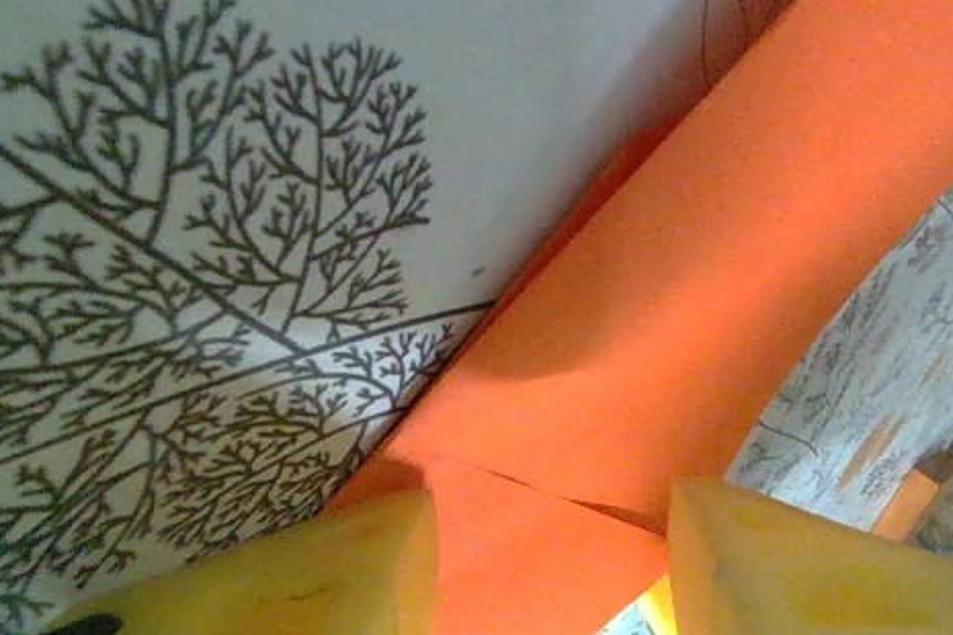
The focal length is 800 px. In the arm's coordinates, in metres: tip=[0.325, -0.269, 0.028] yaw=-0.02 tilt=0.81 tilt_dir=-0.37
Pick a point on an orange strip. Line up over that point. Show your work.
Orange strip: at (624, 375)
Going straight down, the gripper lands at: (492, 466)
Error right in the image ≈ 0.021 m
Error up in the image ≈ 0.002 m
Image right, in the arm's axes = (cos(yaw), sin(yaw)) = (cos(-0.02), sin(-0.02)) = (1.000, -0.020)
Image up, in the arm's axes = (-sin(yaw), cos(yaw)) = (0.020, 1.000)
Move = error right * image right + error up * image up = 0.021 * (1.000, -0.020) + 0.002 * (0.020, 1.000) = (0.021, 0.002) m
Goal = tip + move = (0.325, -0.269) + (0.021, 0.002) = (0.346, -0.267) m
Distance to move = sqrt(0.021^2 + 0.002^2) = 0.021 m
Lined up before moving (within 0.02 m)? 0.021 >= 0.02, so no
